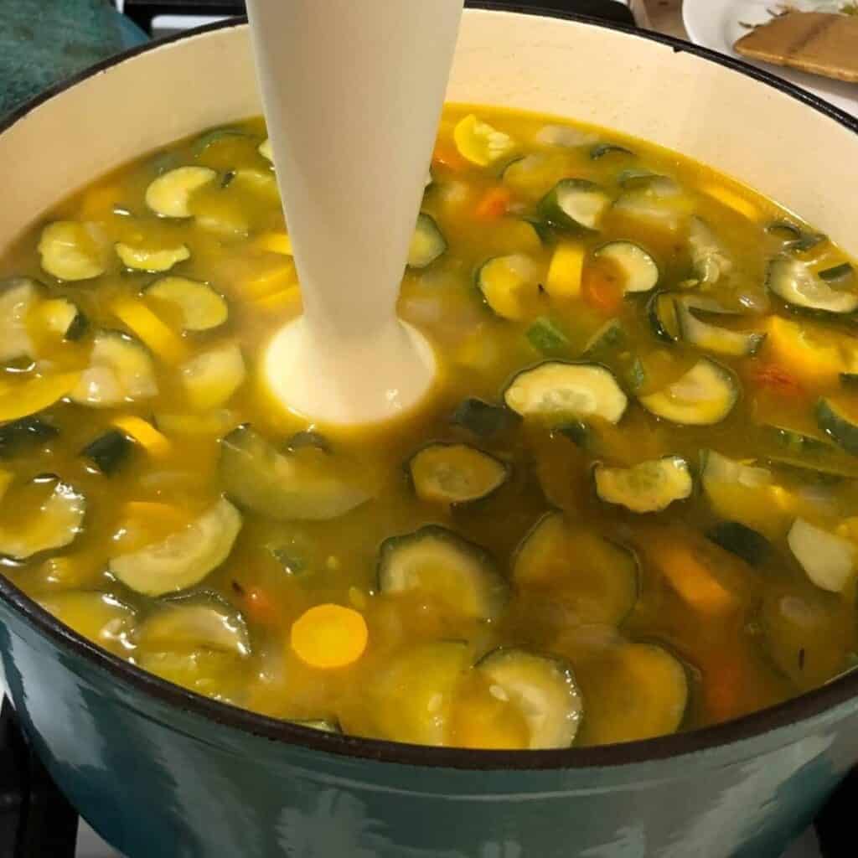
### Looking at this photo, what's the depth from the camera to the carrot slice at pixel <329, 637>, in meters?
0.581 m, roughly.

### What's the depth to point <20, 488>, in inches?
Depth: 24.5 in.

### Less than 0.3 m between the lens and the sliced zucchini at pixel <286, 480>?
no

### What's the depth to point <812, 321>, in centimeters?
The depth is 73.0 cm.

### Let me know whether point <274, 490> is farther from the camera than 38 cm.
yes

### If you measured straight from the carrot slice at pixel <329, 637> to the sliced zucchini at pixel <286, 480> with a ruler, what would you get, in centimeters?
Looks like 7.1 cm.

